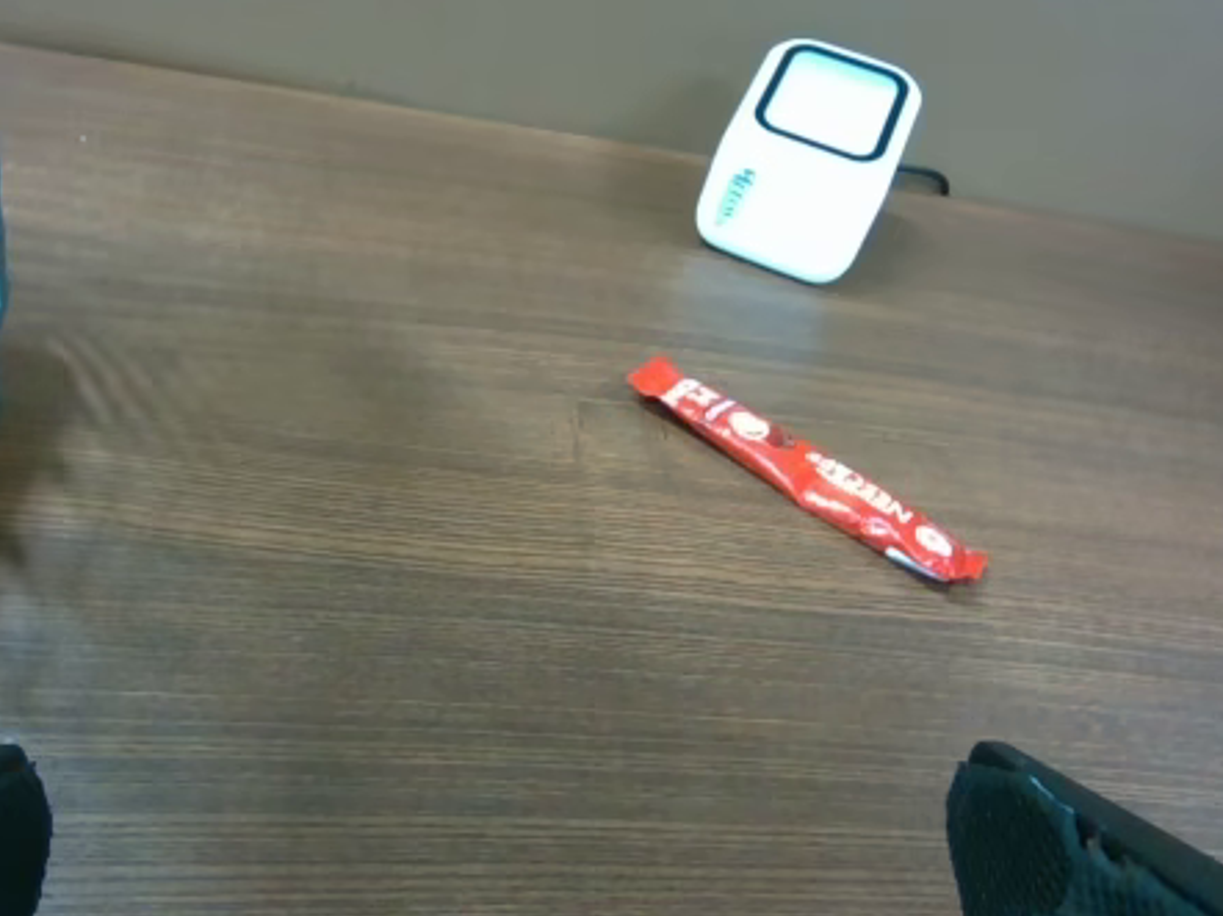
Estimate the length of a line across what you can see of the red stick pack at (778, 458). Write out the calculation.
Actual size ≈ 15.6 cm
Edge pixels: (636, 371), (973, 578)
Size in pixels = √((973 - 636)² + (578 - 371)²) = 395 px
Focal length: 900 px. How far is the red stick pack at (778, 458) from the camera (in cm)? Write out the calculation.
Distance from the camera = focal length · actual size / size in pixels = 900 · 15.6 / 395 = 35.5 cm
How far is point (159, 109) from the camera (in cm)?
51.4
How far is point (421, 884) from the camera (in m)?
0.228
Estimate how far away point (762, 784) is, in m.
0.266
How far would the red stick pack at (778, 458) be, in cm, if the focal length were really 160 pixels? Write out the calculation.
Distance from the camera = focal length · actual size / size in pixels = 160 · 15.6 / 395 = 6.3 cm
